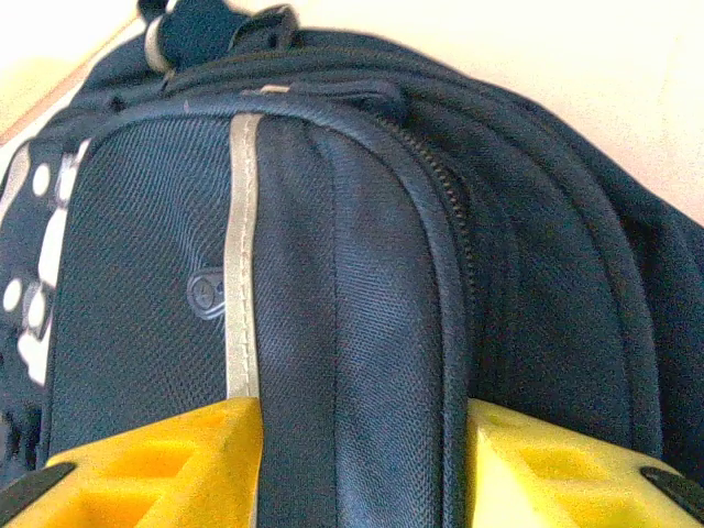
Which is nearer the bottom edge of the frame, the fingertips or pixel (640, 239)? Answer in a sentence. The fingertips are nearer the bottom of the frame than pixel (640, 239).
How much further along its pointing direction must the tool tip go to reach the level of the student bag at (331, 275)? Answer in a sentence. The gripper's remaining advance to be level with the student bag at (331, 275) is 0.014 meters.
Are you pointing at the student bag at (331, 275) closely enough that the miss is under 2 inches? Yes.
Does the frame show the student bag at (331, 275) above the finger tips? Yes.
